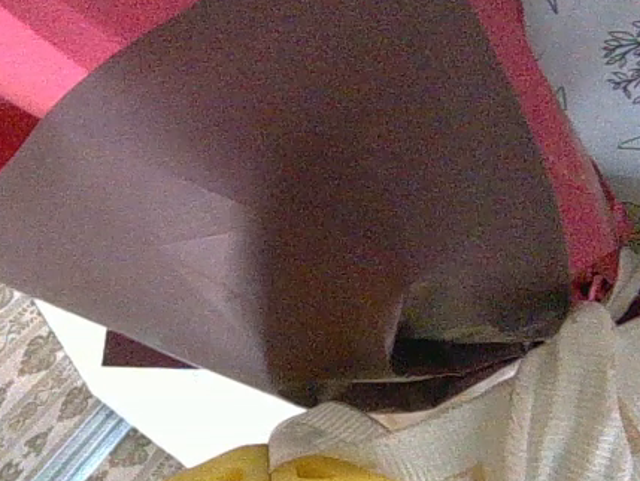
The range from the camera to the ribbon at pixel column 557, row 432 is 8.8cm.
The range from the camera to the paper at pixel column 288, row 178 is 7.9cm.
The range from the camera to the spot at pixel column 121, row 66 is 7.4cm.
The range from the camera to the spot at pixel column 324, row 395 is 10.4cm.
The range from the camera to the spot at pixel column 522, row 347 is 10.5cm.
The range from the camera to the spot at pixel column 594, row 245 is 9.4cm.
